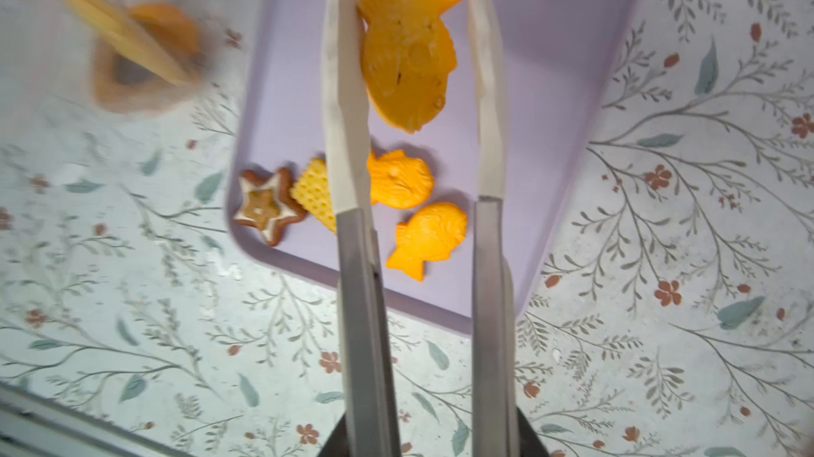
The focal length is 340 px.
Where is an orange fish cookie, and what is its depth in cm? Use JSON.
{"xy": [432, 234], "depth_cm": 22.6}
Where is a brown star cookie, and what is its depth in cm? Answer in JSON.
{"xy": [269, 209], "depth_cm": 23.0}
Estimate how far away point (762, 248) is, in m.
0.23
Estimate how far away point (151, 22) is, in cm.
21.6
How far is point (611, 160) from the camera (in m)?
0.23
